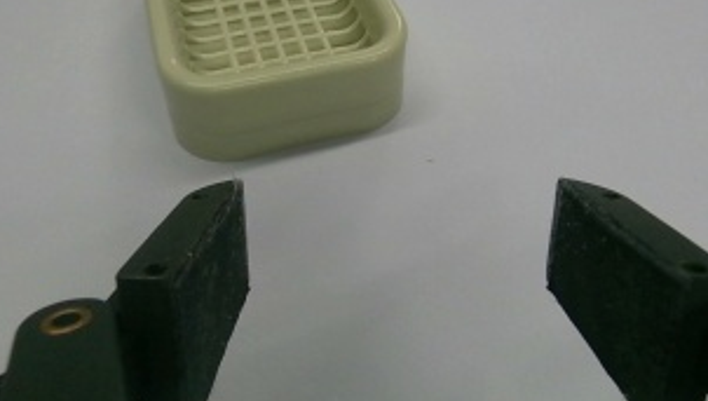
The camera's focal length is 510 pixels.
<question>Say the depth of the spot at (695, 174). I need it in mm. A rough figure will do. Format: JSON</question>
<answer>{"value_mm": 183}</answer>
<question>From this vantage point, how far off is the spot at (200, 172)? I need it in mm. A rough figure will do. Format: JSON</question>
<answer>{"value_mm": 176}</answer>
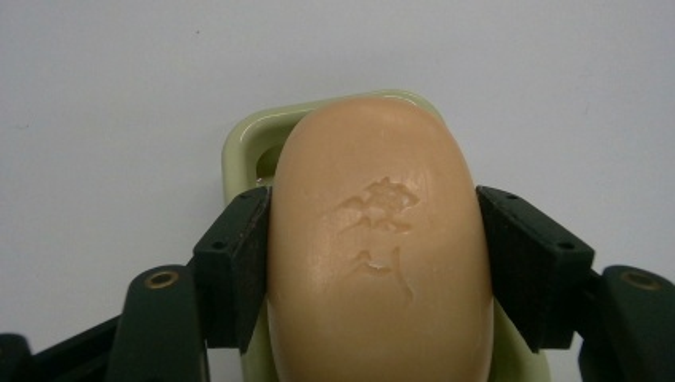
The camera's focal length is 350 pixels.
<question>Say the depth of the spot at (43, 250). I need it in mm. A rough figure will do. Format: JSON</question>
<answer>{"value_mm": 141}</answer>
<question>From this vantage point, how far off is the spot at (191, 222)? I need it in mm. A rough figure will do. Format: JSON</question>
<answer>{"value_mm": 148}</answer>
